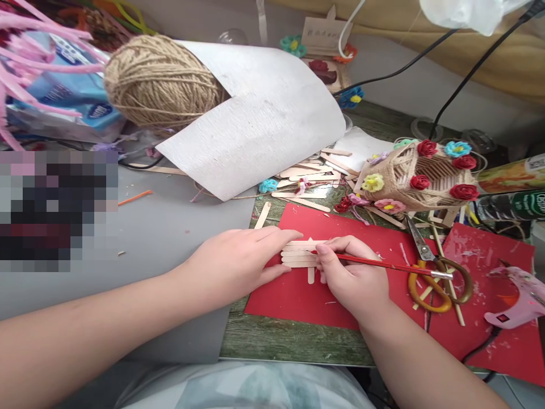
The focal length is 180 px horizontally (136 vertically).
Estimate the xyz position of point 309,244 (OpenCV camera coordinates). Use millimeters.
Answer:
(57, 81, 269)

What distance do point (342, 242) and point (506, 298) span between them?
0.361 meters

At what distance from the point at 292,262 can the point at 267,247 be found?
0.300 feet

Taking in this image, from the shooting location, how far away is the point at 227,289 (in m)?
0.174

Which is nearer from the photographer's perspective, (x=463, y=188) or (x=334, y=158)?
(x=463, y=188)

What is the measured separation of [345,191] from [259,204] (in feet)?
0.495

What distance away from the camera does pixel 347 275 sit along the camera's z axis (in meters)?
0.205

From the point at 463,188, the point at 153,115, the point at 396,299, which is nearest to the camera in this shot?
the point at 153,115

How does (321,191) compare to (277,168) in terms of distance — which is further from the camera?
(321,191)

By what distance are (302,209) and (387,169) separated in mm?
138

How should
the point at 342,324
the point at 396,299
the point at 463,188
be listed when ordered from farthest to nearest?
the point at 396,299 > the point at 342,324 > the point at 463,188

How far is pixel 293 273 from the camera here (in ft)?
0.850

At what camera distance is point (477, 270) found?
313 mm

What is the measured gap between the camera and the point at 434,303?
0.282 m

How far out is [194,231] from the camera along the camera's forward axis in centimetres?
25.0

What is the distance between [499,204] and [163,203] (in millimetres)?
596

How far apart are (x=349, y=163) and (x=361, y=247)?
0.645ft

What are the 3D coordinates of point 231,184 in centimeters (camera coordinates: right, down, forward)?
(-5.2, -3.4, 23.3)

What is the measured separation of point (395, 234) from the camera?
29.7 cm

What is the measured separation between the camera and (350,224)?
29.0cm

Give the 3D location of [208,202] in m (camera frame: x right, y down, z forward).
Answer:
(-0.091, -0.003, 0.260)

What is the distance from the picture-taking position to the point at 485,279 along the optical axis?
0.312 m

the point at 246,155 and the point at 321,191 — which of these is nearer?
the point at 246,155
